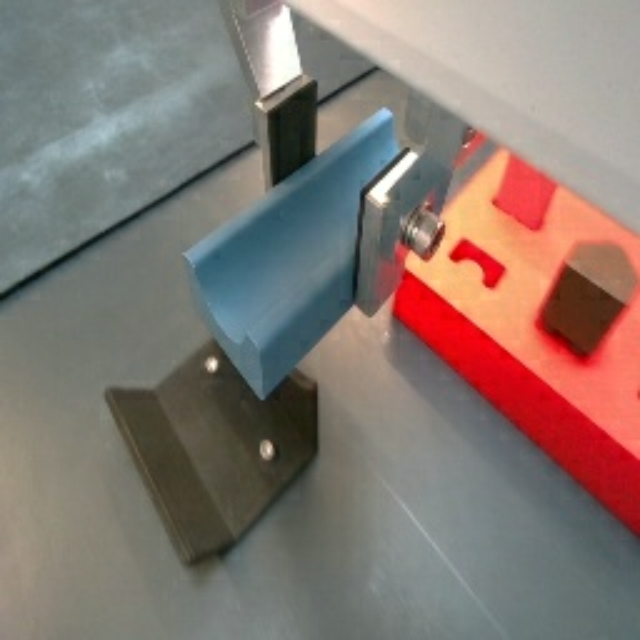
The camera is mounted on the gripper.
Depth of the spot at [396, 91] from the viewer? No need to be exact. 54 cm.
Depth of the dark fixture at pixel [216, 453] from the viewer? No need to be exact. 29 cm.
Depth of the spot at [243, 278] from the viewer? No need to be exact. 13 cm.
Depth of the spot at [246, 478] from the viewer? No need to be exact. 28 cm.
